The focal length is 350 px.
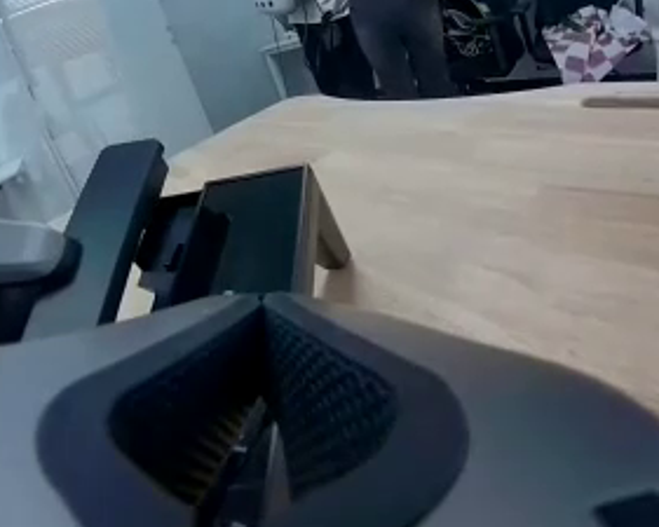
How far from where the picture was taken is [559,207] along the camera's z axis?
245 mm

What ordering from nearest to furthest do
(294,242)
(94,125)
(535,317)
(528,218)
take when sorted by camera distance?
(294,242) < (535,317) < (528,218) < (94,125)

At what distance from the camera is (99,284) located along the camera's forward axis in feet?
0.498

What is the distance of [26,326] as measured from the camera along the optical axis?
147 millimetres

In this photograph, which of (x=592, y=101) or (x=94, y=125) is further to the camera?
(x=94, y=125)

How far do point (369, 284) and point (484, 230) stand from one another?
0.294 feet

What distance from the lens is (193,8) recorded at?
6.610 ft

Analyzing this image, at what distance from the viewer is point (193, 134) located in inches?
95.38

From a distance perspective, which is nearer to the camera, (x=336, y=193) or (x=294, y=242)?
(x=294, y=242)

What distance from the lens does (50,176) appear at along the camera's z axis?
1.869m

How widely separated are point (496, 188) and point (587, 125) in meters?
0.133

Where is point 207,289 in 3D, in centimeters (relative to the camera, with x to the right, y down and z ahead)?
(-6.0, 1.5, 17.7)

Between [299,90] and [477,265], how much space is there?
10.130 feet

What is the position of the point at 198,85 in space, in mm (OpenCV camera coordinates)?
(-978, -1291, 2290)

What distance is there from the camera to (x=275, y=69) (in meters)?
2.643

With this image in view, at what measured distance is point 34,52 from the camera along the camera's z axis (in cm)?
147.4

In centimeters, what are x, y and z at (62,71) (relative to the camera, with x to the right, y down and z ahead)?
(-172.5, -111.5, 163.9)

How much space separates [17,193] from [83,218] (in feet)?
8.135

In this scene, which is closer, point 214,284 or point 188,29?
point 214,284

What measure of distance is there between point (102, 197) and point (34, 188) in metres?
2.459

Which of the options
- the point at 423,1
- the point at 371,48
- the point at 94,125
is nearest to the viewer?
the point at 423,1

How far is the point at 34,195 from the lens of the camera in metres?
1.848

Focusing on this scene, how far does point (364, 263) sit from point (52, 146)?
8.083 ft
